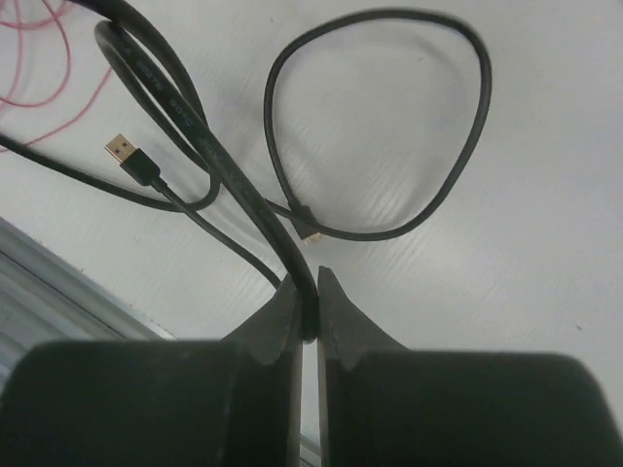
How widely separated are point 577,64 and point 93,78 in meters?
0.323

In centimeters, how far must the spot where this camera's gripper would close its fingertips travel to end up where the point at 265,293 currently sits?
13.2

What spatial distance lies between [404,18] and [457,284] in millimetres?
180

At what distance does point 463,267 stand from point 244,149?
172 mm

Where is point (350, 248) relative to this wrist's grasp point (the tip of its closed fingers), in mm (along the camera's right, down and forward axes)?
(28, -11, 117)

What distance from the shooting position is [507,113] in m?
0.247

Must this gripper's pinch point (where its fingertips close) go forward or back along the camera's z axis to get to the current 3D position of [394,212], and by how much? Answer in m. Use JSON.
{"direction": "forward", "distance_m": 0.111}

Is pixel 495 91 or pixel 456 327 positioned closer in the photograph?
pixel 495 91

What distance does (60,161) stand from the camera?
0.892 ft

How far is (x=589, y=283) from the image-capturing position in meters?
0.258

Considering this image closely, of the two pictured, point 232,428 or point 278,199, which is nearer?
point 232,428

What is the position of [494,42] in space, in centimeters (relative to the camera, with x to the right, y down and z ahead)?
(11.7, -12.6, 24.2)

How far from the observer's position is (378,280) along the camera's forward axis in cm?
26.8

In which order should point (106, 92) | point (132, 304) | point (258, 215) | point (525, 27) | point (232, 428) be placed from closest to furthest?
1. point (232, 428)
2. point (258, 215)
3. point (525, 27)
4. point (106, 92)
5. point (132, 304)

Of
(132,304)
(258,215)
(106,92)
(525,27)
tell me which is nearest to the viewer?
(258,215)

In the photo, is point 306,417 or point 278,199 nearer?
point 278,199

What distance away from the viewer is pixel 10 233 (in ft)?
0.931

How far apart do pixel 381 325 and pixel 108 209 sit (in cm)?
21.5

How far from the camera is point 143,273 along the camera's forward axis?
0.916 feet

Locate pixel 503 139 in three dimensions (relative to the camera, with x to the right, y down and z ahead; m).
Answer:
(0.126, -0.066, 0.249)

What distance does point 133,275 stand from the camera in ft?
0.919

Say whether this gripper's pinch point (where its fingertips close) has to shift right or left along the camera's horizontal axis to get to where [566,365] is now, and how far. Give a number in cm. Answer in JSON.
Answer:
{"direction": "right", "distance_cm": 2.4}

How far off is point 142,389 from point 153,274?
268 millimetres

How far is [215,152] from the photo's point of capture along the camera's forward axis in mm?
96

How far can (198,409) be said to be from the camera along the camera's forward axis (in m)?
0.031

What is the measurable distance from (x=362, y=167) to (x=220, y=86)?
111 millimetres

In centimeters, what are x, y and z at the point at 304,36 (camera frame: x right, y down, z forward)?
(-0.6, -13.2, 24.7)
